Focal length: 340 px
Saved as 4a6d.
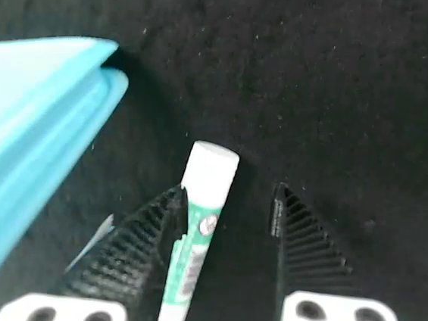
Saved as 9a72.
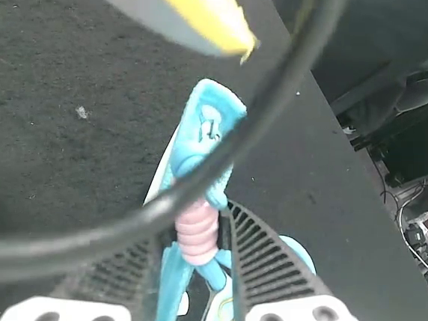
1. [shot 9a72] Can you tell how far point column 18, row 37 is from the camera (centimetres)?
Roughly 34.6 centimetres.
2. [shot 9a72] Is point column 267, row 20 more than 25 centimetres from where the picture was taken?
Yes.
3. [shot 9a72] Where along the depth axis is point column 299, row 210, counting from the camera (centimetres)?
Roughly 42.7 centimetres from the viewpoint.
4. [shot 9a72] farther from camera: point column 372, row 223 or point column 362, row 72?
Point column 362, row 72.
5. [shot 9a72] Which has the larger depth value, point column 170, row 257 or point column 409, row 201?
Farther: point column 409, row 201
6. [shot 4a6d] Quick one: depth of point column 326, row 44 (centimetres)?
Somewhere near 13.7 centimetres.
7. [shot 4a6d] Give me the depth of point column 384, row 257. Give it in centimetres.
Depth: 14.8 centimetres.
